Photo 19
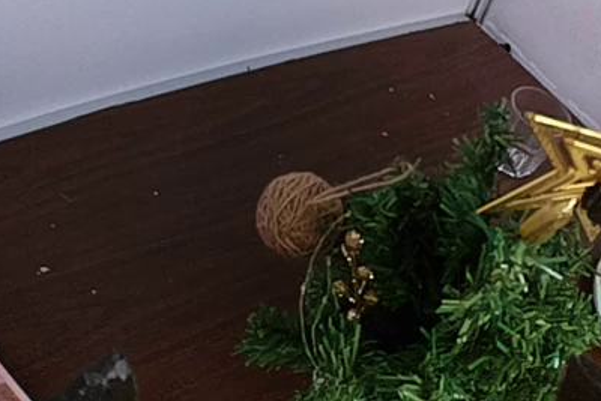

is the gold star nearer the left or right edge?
right
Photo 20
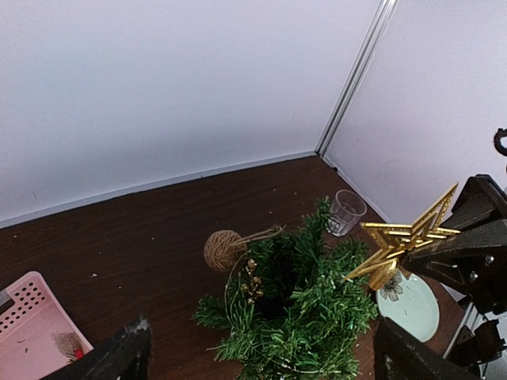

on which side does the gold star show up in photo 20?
right
